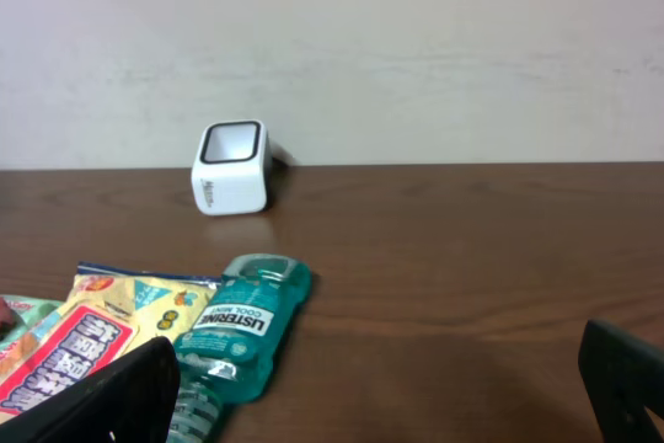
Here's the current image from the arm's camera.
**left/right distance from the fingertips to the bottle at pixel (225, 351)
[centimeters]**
9.4 cm left

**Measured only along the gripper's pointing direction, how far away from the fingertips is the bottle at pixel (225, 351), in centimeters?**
around 13.0 cm

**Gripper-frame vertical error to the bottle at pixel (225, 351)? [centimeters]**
11.6 cm down

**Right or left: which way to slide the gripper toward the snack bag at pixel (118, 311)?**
left

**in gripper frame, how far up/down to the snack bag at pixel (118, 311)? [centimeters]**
11.7 cm down

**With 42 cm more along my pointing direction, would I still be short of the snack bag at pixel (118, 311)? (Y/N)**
N

